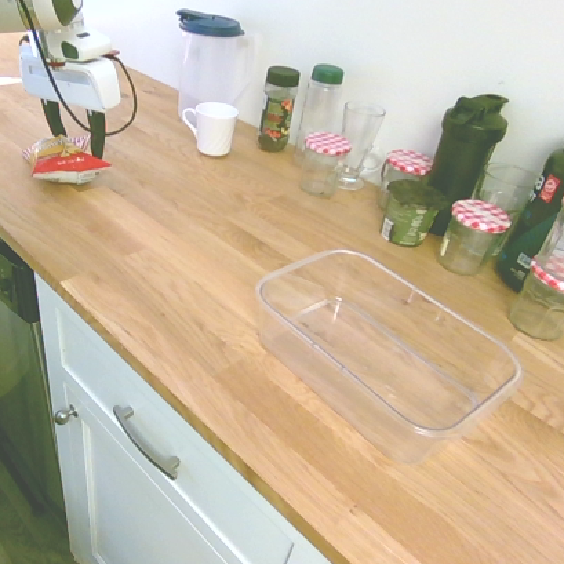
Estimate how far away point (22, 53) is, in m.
0.879
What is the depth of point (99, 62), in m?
0.811
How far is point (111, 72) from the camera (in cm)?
82.3
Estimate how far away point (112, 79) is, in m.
0.828
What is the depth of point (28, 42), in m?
0.879
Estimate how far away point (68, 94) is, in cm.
86.6
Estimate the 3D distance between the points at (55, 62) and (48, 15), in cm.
13.6
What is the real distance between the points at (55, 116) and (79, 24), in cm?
17.4
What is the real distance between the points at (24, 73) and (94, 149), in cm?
17.3
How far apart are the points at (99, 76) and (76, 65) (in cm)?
3.9
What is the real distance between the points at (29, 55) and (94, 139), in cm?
16.7
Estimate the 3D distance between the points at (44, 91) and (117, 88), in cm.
14.5
